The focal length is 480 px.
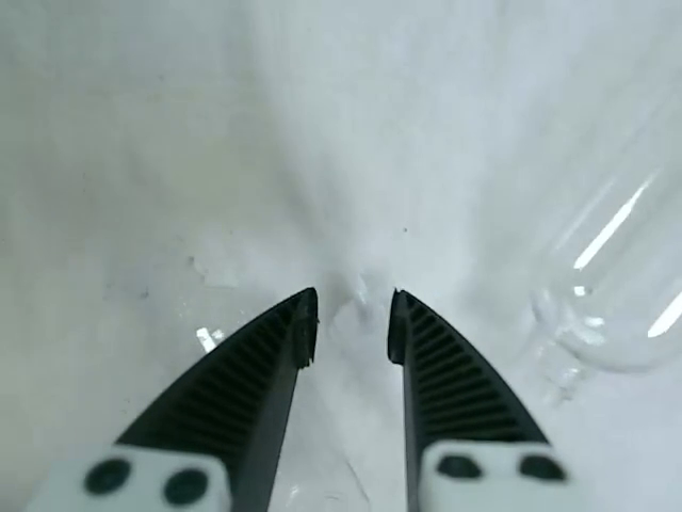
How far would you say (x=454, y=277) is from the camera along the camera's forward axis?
0.153 metres

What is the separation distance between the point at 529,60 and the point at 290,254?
0.283ft

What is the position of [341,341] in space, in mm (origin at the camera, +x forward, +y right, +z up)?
(163, 2, -31)

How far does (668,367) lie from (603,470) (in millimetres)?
48

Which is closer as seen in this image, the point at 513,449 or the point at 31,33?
the point at 513,449

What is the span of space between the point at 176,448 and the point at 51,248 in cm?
10.0

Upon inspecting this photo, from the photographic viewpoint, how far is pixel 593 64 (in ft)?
0.422

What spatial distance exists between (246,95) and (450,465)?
0.105 metres

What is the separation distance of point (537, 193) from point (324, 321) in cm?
7.7

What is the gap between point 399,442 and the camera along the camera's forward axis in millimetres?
180

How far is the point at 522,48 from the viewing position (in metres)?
0.127

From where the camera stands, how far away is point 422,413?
0.297ft

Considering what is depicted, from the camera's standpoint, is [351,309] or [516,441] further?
[351,309]

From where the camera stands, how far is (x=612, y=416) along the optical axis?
0.173 metres

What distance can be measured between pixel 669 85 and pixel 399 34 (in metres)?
0.075

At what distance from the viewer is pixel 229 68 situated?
0.430 feet

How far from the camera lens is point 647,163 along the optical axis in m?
0.138

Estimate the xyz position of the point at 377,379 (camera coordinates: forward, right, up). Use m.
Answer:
(0.169, 0.015, -0.045)

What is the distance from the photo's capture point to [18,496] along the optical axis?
19.3 cm

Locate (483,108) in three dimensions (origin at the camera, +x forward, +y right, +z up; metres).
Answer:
(0.133, 0.040, 0.039)

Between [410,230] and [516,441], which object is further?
[410,230]
